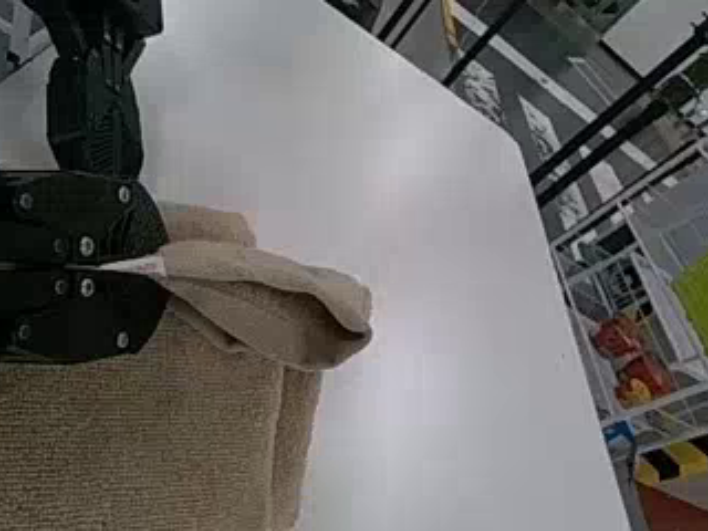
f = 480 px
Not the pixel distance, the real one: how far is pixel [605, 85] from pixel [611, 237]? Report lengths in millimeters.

It comes to 6377 millimetres.

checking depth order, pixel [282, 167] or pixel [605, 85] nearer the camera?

Pixel [282, 167] is closer.

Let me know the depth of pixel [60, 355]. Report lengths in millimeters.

Roughly 143 millimetres from the viewpoint.

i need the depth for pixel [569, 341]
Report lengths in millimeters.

Maybe 555 millimetres.

